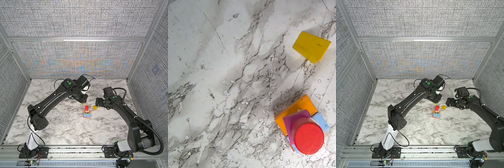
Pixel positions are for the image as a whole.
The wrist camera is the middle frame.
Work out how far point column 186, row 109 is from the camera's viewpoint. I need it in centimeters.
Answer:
That's 31.1 cm.
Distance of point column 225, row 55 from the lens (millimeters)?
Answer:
I'd estimate 305 mm.
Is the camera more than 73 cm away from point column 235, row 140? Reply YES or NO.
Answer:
NO
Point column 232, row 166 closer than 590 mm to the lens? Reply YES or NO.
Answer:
YES
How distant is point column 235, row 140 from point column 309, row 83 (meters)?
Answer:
They're about 0.142 m apart.
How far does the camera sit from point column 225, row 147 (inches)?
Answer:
12.0 in or so.
